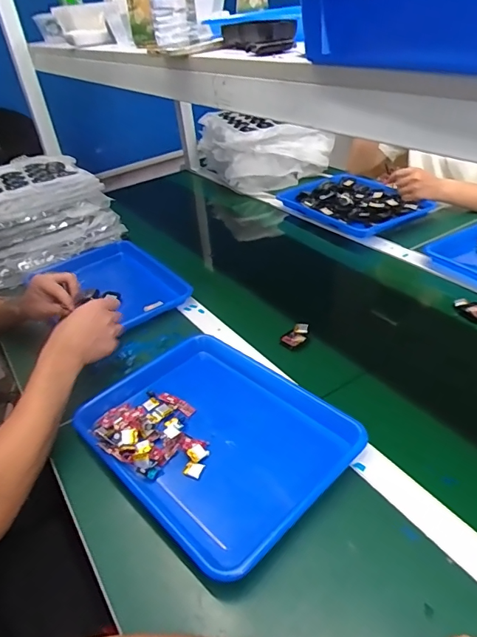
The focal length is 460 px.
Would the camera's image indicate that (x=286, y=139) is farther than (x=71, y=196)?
Yes

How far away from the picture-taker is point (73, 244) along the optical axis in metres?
1.017

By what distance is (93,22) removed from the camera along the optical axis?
3.156ft

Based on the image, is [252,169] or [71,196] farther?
[252,169]

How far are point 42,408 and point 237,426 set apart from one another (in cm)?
24.9

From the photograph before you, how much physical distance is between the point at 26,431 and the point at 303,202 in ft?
2.601

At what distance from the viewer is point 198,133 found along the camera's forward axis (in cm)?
140.9

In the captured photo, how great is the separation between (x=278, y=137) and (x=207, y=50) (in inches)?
27.73

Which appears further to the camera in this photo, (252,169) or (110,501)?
(252,169)

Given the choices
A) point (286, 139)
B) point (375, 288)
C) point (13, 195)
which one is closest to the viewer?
point (13, 195)

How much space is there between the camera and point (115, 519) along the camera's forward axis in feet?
1.777

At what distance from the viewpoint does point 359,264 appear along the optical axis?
1.010 m

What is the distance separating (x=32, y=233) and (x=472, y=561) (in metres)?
0.969

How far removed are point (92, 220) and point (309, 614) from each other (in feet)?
2.793

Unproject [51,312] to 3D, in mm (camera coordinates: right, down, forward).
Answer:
(-299, -10, 733)

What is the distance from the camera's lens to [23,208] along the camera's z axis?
37.19 inches

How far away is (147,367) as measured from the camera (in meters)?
0.696

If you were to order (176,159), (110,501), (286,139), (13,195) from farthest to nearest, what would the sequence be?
1. (176,159)
2. (286,139)
3. (13,195)
4. (110,501)

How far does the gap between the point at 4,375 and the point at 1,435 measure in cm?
166.0

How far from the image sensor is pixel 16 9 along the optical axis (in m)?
1.042

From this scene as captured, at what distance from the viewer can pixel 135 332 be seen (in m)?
0.799

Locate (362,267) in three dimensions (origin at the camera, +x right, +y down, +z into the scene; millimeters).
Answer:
(273, -112, 1013)

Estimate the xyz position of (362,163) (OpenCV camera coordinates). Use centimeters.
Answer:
(35.0, -43.5, 129.1)
